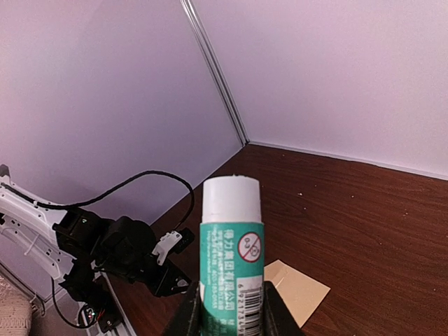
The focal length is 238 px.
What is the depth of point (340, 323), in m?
0.302
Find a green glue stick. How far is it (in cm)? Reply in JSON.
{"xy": [231, 238], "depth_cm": 7.3}
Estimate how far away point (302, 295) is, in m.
0.374
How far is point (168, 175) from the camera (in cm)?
76.9
